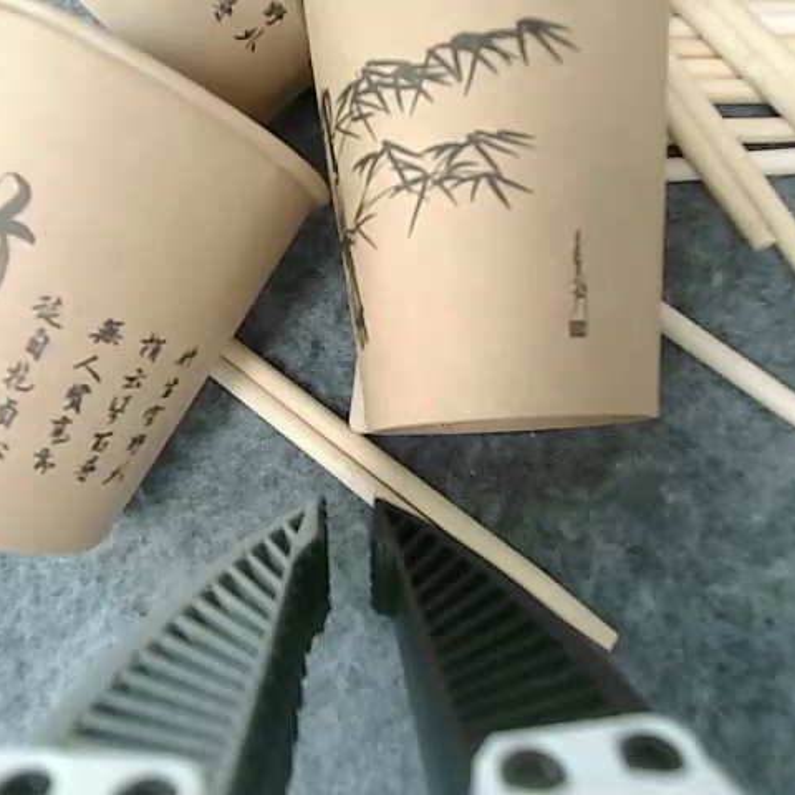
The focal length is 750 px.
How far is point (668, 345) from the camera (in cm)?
16.6
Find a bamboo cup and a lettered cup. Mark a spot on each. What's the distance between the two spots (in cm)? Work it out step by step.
Bamboo cup: at (501, 214), depth ≈ 11.5 cm
Lettered cup: at (75, 282), depth ≈ 12.4 cm
Gap across the image ≈ 7.0 cm
Depth gap = 12.4 − 11.5 = 0.9 cm
Distance = √(gap across the image² + depth gap²) = √(7.0² + 0.9²) = 7.1 cm
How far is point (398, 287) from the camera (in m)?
0.123
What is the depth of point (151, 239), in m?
0.127
